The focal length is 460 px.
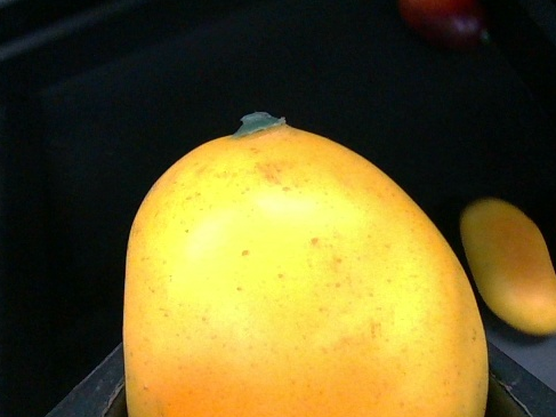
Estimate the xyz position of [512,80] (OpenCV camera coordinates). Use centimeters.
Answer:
(26.1, -14.2, 51.9)

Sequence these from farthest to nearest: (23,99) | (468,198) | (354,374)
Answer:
(23,99)
(468,198)
(354,374)

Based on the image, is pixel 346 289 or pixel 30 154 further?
pixel 30 154

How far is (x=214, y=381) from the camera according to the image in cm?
6.3

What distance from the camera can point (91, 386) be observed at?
0.232 ft

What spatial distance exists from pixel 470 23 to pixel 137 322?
0.545 meters

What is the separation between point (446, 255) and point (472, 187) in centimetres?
42.8

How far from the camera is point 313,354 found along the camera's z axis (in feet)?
0.207

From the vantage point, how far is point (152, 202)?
0.078 meters

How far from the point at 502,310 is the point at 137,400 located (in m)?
0.376

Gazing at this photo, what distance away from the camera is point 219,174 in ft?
0.239

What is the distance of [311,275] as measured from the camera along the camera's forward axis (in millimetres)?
66

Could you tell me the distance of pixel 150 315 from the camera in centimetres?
6.9

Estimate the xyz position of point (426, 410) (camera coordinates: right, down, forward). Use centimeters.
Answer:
(2.1, 2.9, 6.4)

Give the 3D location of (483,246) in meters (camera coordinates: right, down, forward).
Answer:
(0.178, 0.033, 0.395)

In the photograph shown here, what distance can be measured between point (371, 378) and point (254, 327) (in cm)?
1.8

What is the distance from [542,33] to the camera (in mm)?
460

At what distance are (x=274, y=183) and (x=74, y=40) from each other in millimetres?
646

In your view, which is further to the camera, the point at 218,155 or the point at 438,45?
the point at 438,45

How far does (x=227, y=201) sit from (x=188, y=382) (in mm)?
27

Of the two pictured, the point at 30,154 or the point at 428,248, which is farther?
the point at 30,154

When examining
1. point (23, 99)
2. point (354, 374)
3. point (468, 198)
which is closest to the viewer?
point (354, 374)

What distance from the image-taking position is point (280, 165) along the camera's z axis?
0.073 metres
